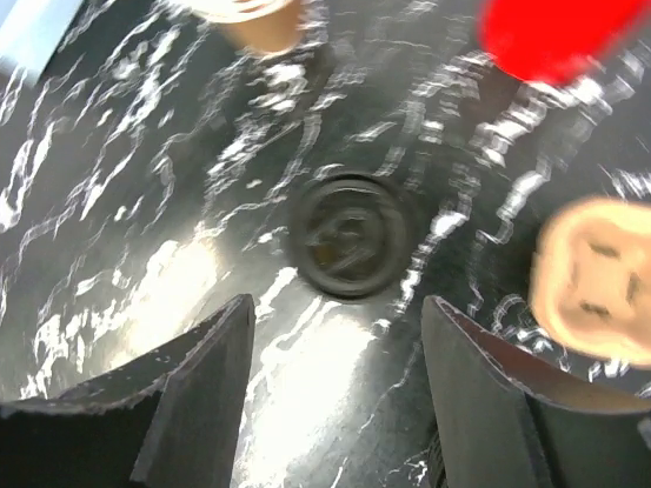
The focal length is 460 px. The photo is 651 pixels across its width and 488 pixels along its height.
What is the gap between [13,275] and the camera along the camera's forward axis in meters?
0.43

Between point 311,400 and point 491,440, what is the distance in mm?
330

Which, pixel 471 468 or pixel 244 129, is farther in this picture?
pixel 244 129

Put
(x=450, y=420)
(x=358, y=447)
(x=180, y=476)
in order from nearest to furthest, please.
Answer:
(x=180, y=476)
(x=450, y=420)
(x=358, y=447)

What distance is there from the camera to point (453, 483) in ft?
0.35

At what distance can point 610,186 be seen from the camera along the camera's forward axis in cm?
37.2

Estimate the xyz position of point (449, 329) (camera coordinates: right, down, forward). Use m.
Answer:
(0.030, 0.021, 0.112)

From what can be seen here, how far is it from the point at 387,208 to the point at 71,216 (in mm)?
305

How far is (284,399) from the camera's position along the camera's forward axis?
15.59 inches

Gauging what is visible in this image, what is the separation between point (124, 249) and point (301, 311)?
6.73 inches

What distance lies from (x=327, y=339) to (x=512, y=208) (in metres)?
0.19

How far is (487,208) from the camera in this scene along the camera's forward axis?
383mm

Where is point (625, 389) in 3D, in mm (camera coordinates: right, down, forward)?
(244, 119, 362)

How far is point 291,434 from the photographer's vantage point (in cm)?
39.4

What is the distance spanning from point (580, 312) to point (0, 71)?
0.55 meters

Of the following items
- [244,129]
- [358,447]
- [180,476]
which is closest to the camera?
[180,476]

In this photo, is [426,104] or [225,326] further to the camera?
[426,104]

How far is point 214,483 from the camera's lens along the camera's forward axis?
105 millimetres

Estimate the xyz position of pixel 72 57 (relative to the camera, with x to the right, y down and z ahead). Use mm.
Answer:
(-237, -175, 436)

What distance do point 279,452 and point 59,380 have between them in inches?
8.28

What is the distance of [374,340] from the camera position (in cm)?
38.9

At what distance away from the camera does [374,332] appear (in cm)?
38.9

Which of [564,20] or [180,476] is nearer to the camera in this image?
[180,476]
